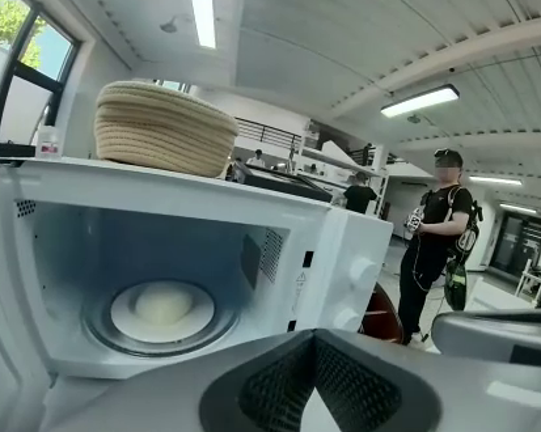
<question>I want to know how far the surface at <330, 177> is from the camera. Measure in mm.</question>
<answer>~3620 mm.</answer>
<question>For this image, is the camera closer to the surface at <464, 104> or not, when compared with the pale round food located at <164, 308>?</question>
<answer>No.</answer>
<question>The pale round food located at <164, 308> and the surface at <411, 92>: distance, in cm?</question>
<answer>~329.6 cm.</answer>
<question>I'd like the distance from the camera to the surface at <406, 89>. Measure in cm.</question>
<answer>~208.1 cm.</answer>
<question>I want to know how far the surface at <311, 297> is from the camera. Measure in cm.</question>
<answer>~22.9 cm.</answer>
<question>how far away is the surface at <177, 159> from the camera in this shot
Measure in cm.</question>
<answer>~24.3 cm.</answer>
